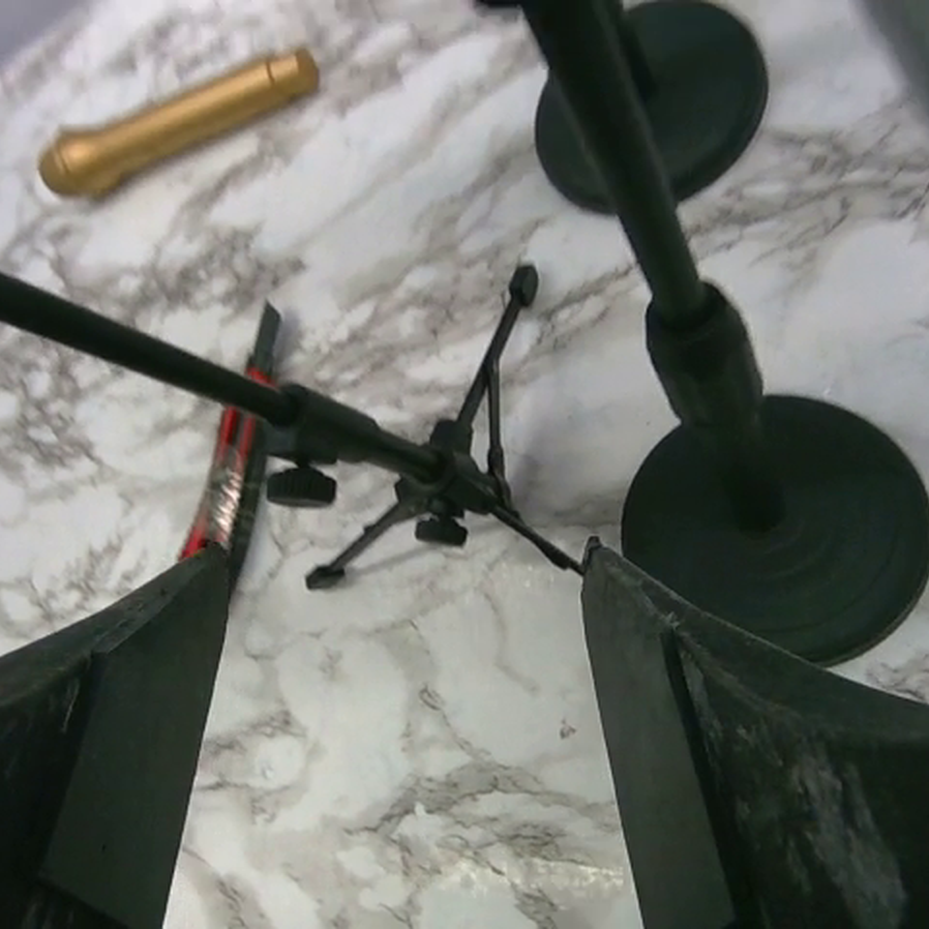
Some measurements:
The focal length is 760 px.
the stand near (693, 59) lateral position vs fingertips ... 127 mm to the right
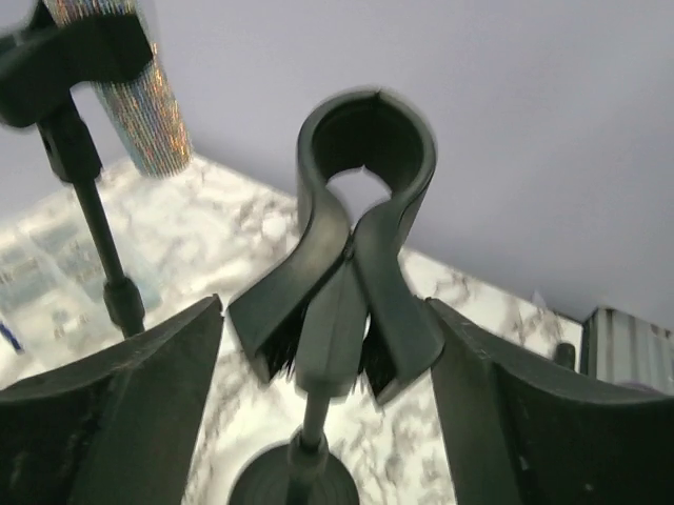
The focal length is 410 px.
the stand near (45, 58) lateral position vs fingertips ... 126 mm to the left
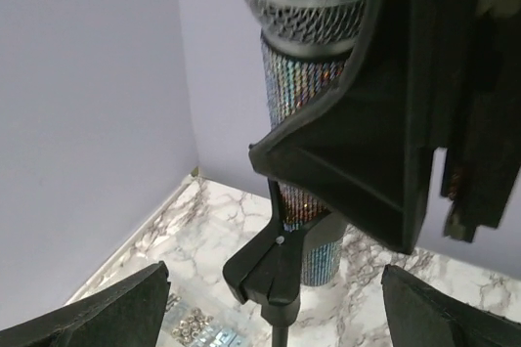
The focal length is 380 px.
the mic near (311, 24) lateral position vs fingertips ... 12 mm to the right
